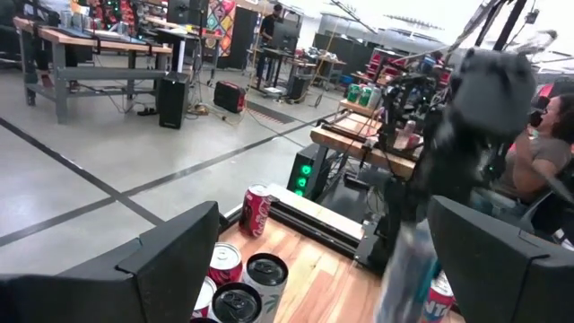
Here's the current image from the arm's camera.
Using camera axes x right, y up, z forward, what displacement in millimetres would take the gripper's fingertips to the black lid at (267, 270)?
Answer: -37, -115, 255
